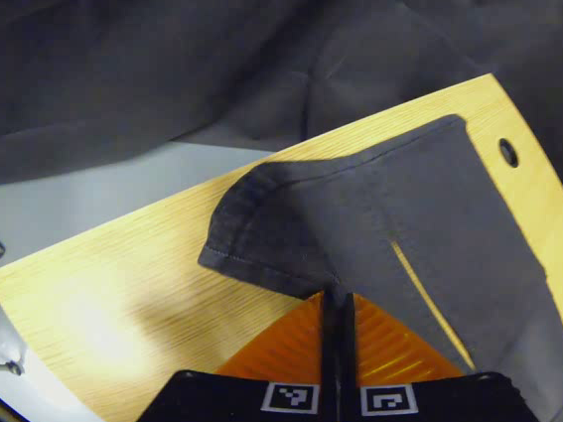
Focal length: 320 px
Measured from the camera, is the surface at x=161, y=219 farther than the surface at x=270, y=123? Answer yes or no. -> No.
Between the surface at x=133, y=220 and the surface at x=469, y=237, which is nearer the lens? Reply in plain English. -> Between the surface at x=469, y=237 and the surface at x=133, y=220, the lens is nearest to the surface at x=133, y=220.
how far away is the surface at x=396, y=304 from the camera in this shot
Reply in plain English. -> The depth at the surface at x=396, y=304 is 10.5 inches.
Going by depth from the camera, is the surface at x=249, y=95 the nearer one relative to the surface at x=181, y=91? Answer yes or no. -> No.
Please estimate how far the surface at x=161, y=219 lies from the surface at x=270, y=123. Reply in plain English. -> Straight-line distance, the surface at x=161, y=219 to the surface at x=270, y=123: 33.7 inches.
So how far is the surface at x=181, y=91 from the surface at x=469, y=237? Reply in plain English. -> The vector from the surface at x=181, y=91 to the surface at x=469, y=237 has a length of 27.1 inches.
